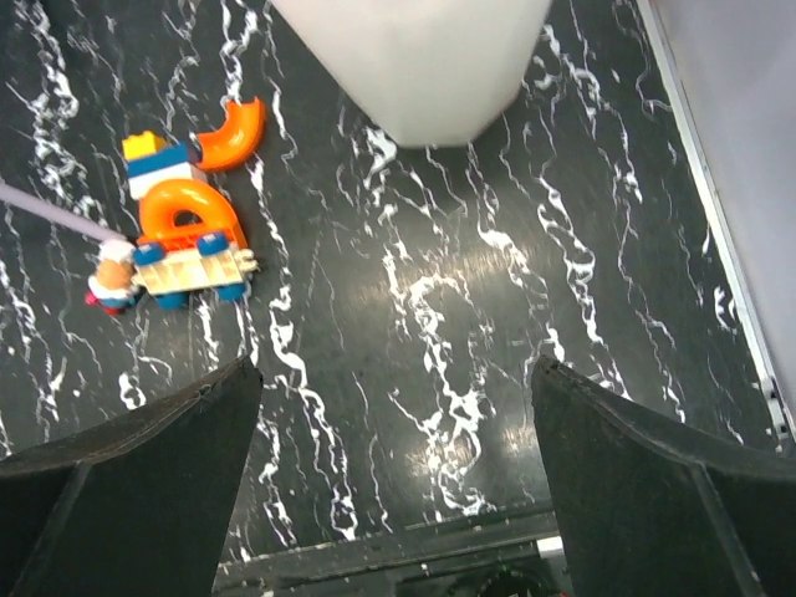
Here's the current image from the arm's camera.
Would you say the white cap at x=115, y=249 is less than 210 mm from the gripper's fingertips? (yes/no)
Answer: No.
